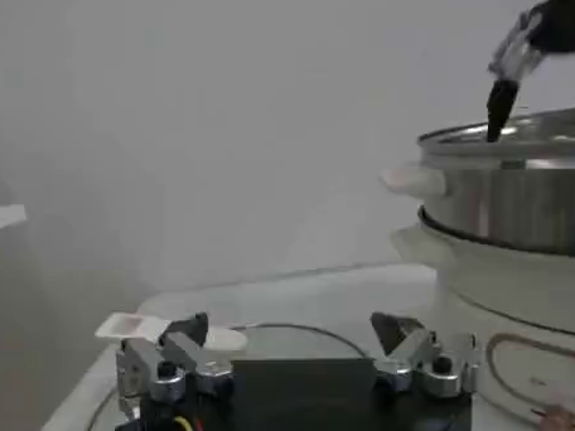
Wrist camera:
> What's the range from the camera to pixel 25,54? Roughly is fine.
64 centimeters
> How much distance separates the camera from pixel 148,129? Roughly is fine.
67 centimeters
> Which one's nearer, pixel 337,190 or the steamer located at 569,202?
the steamer located at 569,202
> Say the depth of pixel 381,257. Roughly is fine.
71 centimeters
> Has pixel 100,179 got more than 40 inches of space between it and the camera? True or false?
false
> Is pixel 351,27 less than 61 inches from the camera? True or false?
true
